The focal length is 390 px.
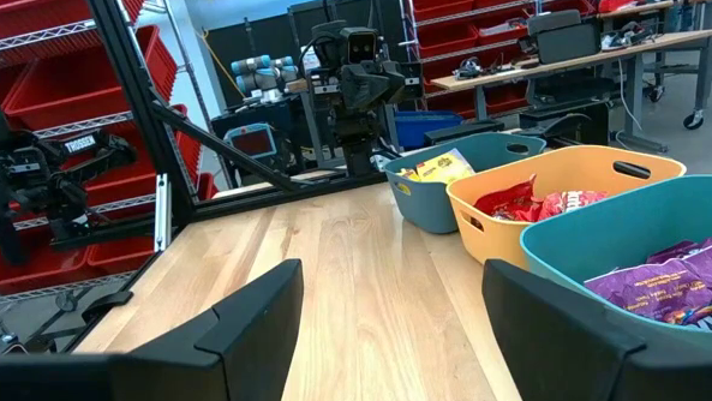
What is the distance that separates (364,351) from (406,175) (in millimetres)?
288

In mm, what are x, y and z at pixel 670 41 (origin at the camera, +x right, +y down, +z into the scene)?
(1866, -944, 2299)

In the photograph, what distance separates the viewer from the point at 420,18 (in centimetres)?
310.9

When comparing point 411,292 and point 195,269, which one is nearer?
point 411,292

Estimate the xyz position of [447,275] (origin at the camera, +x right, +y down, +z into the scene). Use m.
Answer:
(0.098, 0.080, 0.418)

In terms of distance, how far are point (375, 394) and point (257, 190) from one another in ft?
1.898

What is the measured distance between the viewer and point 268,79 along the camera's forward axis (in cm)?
293.9

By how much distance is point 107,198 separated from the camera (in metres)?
1.524

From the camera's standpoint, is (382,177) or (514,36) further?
(514,36)

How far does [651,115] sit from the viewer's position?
3.362 m

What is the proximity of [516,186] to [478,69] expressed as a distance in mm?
2586

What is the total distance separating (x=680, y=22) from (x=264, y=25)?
3.086m

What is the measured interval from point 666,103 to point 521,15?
1.696 meters

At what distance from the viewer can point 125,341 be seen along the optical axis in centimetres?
42.8

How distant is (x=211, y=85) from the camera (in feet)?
11.079

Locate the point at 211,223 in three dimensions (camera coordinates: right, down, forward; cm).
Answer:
(-27.2, 4.4, 74.0)

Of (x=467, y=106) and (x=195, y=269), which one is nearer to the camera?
(x=195, y=269)

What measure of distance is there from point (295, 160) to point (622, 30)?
225.9 cm

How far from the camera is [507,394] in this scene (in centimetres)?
26.7

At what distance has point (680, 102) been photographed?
11.547 feet

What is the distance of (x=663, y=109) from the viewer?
3.457 m

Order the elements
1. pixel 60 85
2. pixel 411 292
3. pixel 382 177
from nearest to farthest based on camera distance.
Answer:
pixel 411 292
pixel 382 177
pixel 60 85

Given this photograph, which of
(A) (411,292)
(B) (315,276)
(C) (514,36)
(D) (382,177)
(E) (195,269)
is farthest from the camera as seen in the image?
(C) (514,36)
